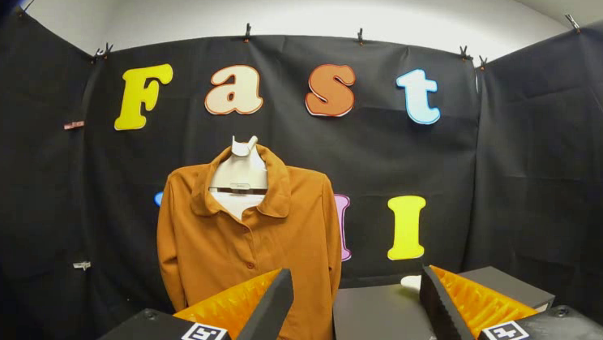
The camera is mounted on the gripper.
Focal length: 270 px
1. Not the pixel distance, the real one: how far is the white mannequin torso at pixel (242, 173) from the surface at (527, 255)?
~105.3 centimetres.
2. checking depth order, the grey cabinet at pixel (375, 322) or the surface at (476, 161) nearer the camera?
The grey cabinet at pixel (375, 322).
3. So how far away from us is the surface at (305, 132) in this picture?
~98.5 centimetres.
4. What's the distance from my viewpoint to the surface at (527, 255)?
~69.6 centimetres.
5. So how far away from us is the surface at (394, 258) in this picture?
~96.9 centimetres.
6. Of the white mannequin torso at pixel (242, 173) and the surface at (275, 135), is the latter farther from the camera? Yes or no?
Yes.
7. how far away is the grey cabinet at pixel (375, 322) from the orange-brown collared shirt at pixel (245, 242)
~34.1 centimetres.
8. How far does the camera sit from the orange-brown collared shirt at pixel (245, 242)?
~54.5 centimetres.
